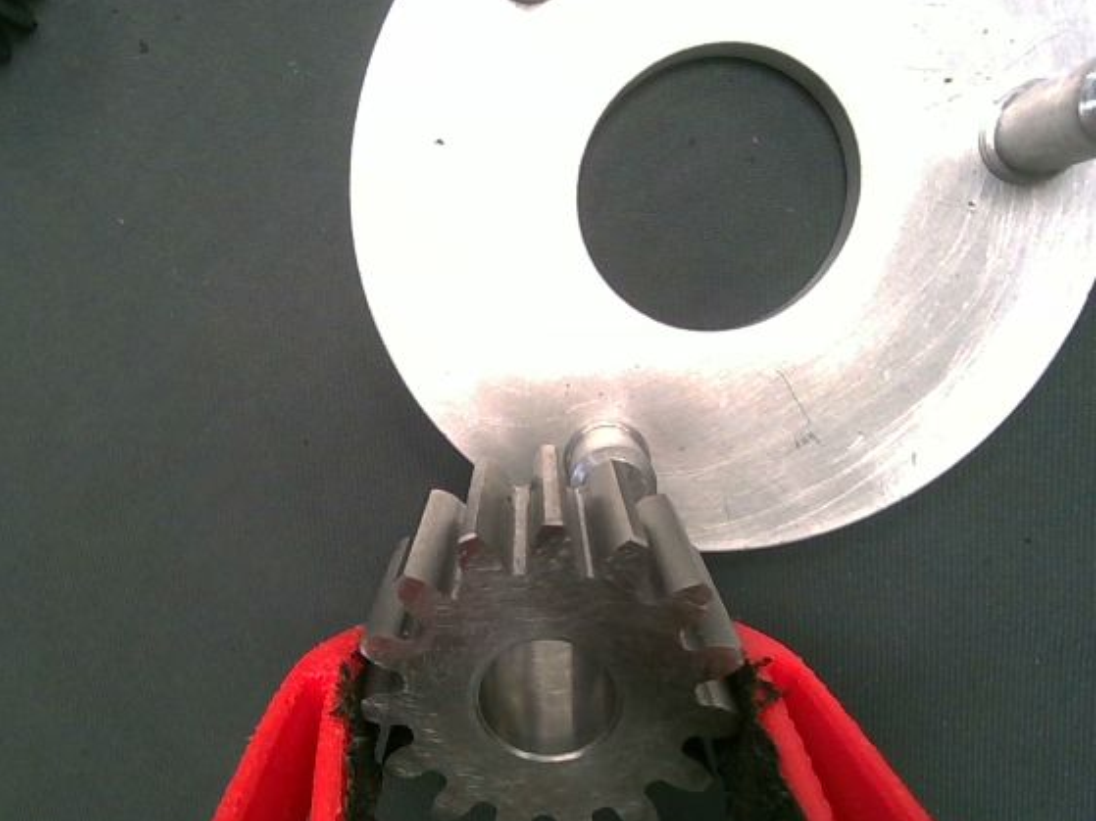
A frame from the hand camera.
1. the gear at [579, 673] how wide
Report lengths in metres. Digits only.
0.037
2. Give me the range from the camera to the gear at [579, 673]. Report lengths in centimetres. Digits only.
8.7
